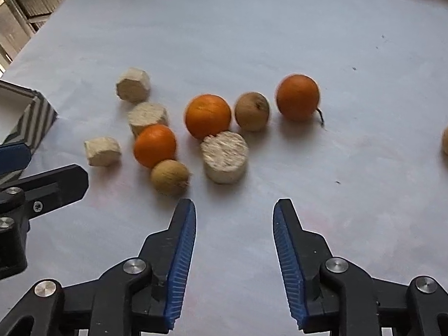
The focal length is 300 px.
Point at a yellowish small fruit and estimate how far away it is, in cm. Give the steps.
Position in the image: (171, 174)
Opposite edges: (151, 173), (188, 181)
Apparent size = √((188 − 151)² + (181 − 173)²) = 38 px
Actual size ≈ 2.5 cm
Depth = focal length × actual size / apparent size = 300 × 2.5 / 38 = 19.7 cm
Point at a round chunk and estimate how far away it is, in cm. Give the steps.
Position in the image: (225, 152)
Opposite edges: (222, 132), (230, 183)
Apparent size = √((230 − 222)² + (183 − 132)²) = 52 px
Actual size ≈ 3.4 cm
Depth = focal length × actual size / apparent size = 300 × 3.4 / 52 = 19.6 cm
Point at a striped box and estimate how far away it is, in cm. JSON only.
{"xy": [38, 117], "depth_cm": 24.6}
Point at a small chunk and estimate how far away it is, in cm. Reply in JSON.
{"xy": [103, 150], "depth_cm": 20.6}
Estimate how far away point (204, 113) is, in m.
0.20
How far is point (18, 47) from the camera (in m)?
1.67
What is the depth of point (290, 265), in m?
0.09
